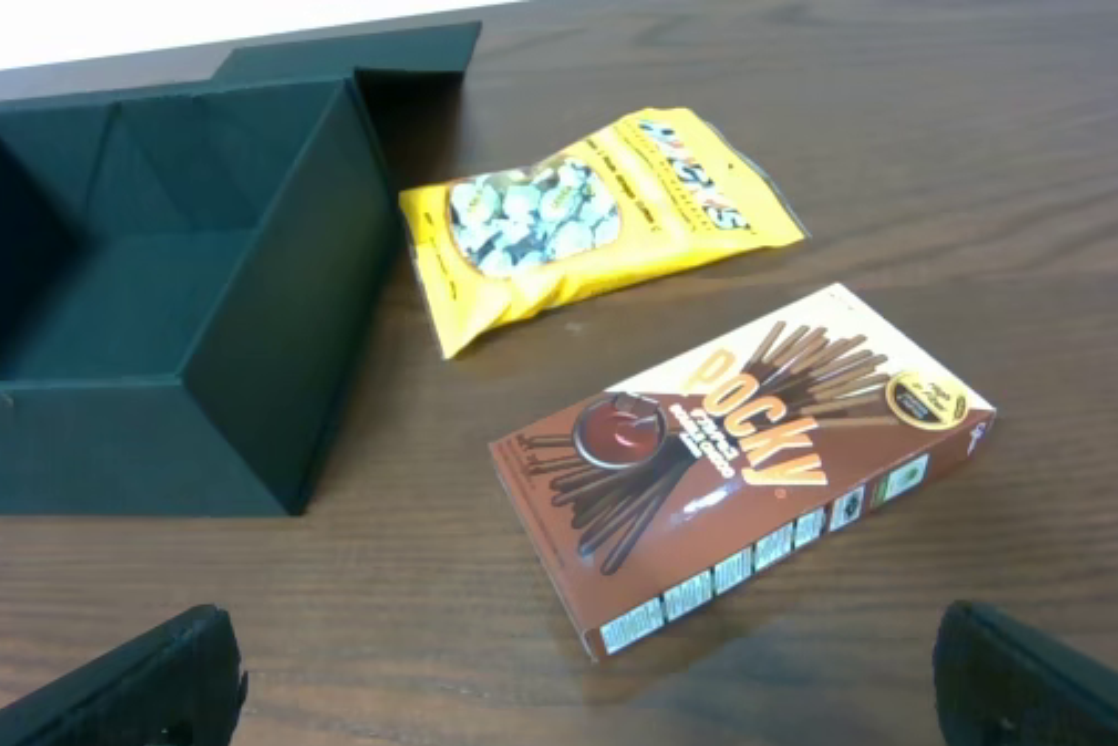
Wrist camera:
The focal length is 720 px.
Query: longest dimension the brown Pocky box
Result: ~14.7 centimeters.
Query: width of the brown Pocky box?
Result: ~7.8 centimeters.
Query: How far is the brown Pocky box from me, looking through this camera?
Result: ~22.6 centimeters.
